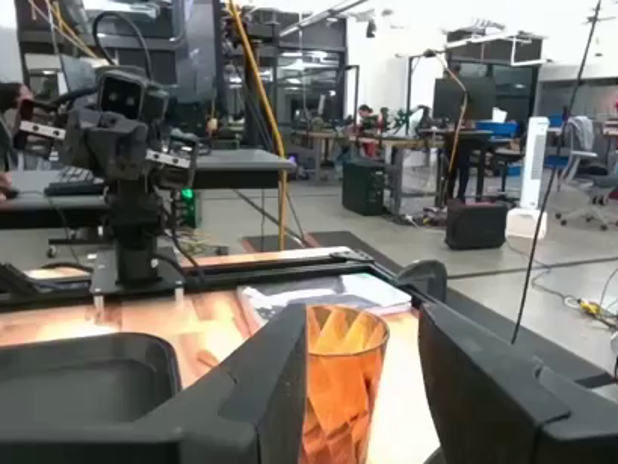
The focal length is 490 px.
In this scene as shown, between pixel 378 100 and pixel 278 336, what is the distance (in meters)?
5.951

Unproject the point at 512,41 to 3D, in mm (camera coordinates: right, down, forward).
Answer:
(2344, -2185, 5520)

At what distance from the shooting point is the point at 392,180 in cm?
485.8

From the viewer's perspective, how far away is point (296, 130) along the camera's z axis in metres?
5.613

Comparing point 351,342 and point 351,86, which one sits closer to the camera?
point 351,342

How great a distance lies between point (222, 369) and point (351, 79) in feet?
19.362

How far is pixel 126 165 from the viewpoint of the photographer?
1.734 feet

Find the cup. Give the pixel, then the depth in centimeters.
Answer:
(363, 325), 38.6 centimeters

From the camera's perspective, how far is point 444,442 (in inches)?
3.44

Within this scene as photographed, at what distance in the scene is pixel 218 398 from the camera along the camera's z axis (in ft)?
0.215

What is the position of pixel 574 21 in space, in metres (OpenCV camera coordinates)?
(2.933, -2.314, 5.263)

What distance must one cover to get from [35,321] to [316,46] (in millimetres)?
5501

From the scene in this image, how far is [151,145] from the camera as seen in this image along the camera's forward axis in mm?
542

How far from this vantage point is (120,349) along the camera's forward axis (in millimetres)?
548

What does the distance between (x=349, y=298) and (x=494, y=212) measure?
3.709 meters

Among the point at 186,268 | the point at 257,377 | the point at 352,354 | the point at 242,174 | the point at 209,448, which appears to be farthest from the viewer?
the point at 242,174

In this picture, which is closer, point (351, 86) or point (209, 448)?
point (209, 448)

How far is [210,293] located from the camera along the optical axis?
747 mm
